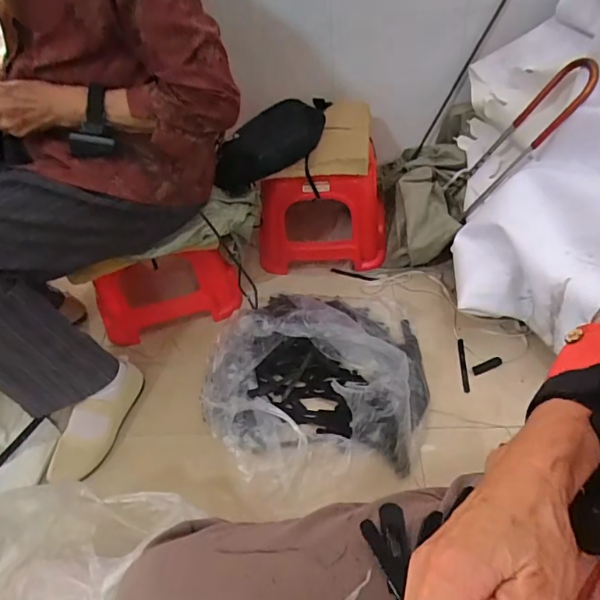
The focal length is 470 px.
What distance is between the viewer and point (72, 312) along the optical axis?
110.5 centimetres

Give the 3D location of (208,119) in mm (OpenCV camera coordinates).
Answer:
(-136, -268, 692)

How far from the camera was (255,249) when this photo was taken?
1198mm

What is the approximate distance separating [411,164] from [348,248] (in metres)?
0.294

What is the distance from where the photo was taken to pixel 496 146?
1.113m

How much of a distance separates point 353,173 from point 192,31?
0.462 metres

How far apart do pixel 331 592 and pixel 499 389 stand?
696mm

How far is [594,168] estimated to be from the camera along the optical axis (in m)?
0.889

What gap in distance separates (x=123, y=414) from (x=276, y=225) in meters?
0.537

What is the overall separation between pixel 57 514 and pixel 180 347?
0.461m

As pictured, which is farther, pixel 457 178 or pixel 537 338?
pixel 457 178

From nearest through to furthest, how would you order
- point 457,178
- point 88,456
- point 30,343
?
point 30,343 → point 88,456 → point 457,178

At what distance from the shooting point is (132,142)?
2.254 ft

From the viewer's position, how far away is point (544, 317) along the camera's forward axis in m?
0.868

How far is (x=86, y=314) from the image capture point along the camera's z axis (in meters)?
1.140

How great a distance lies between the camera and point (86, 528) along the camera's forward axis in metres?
0.649

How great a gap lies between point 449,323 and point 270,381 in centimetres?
41.2

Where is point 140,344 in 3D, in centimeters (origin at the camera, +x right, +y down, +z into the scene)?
(-35.5, 10.0, 103.7)

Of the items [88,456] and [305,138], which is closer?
[88,456]

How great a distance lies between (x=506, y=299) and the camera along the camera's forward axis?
0.933 meters

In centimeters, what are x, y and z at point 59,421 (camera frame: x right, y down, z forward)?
(-47.5, 24.1, 91.9)

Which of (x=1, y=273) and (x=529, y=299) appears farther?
(x=529, y=299)

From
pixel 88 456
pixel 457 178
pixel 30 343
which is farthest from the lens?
pixel 457 178
